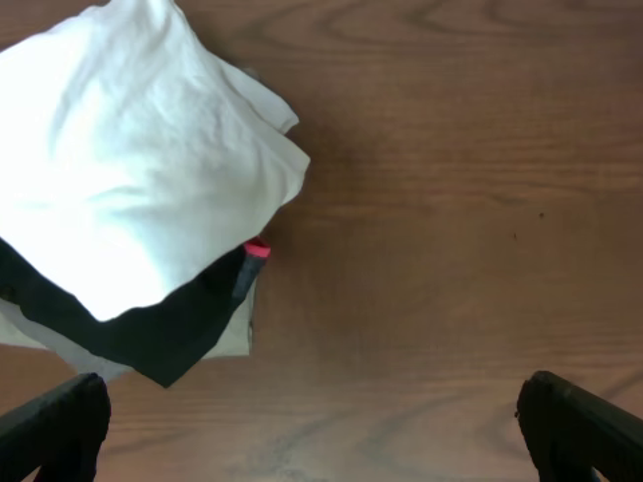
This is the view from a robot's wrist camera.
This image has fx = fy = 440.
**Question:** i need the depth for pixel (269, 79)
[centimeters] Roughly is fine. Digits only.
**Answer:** 50

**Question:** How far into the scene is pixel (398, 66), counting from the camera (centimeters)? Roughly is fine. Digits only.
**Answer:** 51

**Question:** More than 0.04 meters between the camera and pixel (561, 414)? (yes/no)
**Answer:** yes

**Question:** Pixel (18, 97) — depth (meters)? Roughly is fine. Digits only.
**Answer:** 0.26

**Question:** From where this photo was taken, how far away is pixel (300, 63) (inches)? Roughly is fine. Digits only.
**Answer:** 20

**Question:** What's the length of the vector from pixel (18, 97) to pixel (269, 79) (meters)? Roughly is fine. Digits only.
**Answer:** 0.29

